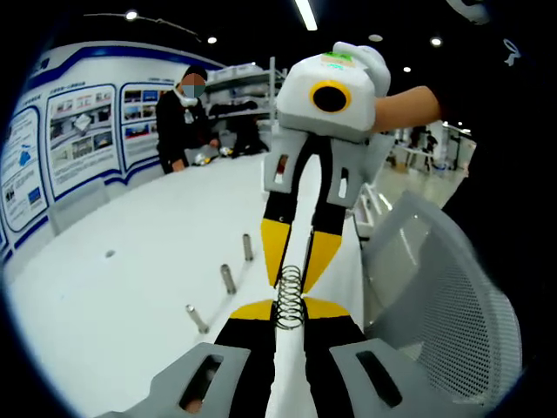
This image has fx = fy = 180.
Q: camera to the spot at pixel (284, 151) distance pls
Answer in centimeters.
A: 14.1 centimeters
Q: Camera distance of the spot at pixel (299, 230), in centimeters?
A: 45.7 centimeters
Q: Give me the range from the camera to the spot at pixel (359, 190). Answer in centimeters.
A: 13.4 centimeters
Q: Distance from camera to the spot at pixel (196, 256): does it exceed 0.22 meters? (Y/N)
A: Y
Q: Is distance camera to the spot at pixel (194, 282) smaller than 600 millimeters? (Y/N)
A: Y
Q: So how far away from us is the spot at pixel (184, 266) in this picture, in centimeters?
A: 32.7 centimeters
